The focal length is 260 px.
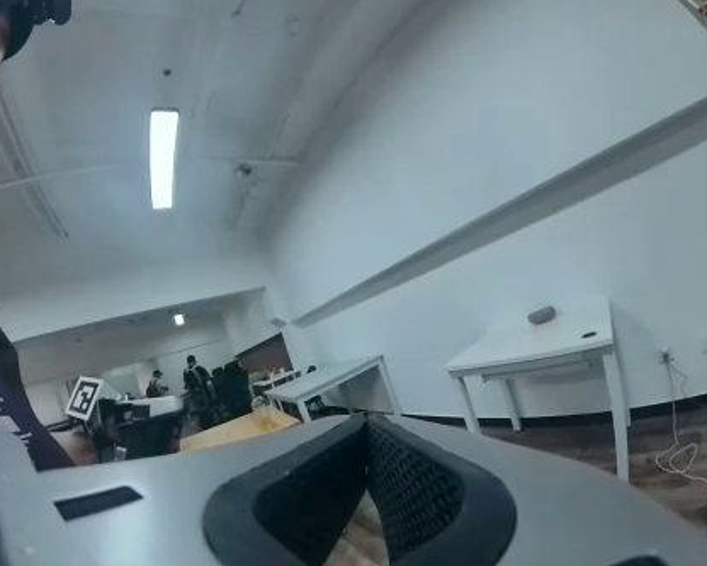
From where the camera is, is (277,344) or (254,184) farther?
(277,344)

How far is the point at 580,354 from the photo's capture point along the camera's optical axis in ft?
2.676

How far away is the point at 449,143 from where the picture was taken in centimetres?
158.9

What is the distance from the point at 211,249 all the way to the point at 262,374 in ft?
7.744

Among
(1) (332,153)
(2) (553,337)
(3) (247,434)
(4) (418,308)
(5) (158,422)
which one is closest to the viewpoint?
(5) (158,422)

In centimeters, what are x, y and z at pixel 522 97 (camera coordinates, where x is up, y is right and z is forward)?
(110.7, 97.5, 114.8)

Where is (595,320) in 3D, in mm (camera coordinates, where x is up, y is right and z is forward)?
(-171, 1171, 940)

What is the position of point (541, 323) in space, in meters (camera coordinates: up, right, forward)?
(-0.245, 1.157, 1.343)

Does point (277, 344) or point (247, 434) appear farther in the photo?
point (277, 344)

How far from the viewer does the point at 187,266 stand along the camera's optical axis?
3.597m

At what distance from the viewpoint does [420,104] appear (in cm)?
168.5

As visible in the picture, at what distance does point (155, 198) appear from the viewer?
223.3 cm

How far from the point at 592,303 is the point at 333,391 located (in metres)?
3.472

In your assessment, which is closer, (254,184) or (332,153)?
(332,153)

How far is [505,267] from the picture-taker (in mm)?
1620

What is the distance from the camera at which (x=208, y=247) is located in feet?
12.638

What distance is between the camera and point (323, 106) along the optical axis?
235.2 cm

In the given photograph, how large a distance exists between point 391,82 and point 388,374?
9.409 feet

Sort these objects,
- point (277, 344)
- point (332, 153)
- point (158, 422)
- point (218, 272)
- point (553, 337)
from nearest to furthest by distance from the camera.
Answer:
point (158, 422) < point (553, 337) < point (332, 153) < point (218, 272) < point (277, 344)

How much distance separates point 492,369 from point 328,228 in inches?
87.28

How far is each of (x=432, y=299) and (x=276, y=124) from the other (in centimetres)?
254.2

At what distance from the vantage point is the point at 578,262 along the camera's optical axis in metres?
1.234

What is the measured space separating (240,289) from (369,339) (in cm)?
231.0
